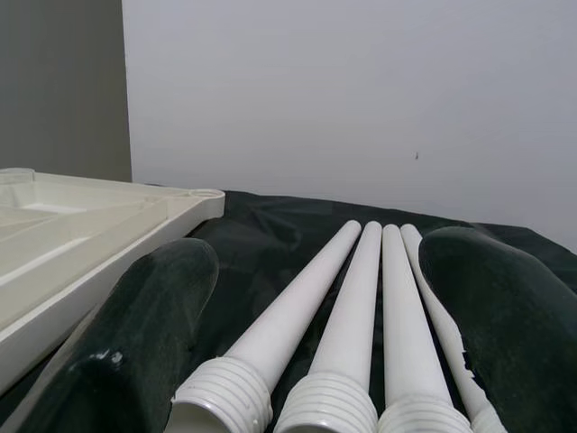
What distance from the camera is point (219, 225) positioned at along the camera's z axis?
0.49 meters

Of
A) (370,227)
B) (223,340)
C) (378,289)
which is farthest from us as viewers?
(370,227)

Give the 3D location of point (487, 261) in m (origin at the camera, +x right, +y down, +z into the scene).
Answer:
(0.042, 0.011, 0.075)

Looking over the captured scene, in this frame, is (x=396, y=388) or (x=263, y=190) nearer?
(x=396, y=388)

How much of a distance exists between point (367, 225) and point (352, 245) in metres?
0.07

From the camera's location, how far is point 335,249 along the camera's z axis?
1.371ft

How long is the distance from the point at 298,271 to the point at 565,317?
32.7 cm

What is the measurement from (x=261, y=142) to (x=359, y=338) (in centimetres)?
49.2

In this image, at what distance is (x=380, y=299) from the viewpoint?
32.4 centimetres

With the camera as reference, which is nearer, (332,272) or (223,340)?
(223,340)

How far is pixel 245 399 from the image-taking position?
173 mm

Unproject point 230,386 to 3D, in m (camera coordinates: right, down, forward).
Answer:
(-0.027, 0.085, 0.174)

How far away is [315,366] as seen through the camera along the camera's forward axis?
20.2cm

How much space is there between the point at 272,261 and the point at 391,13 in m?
0.45

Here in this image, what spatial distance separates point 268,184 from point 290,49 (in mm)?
240

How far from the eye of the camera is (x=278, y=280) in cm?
35.5

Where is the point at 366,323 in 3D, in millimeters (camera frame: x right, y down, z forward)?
(57, 80, 256)

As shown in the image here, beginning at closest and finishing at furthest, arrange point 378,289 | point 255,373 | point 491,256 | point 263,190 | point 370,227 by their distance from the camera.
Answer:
point 491,256 → point 255,373 → point 378,289 → point 370,227 → point 263,190

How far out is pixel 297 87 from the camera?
0.64 metres

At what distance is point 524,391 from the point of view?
64mm

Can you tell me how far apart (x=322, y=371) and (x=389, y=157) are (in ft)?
1.69

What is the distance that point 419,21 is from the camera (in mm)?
580

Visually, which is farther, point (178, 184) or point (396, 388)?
point (178, 184)
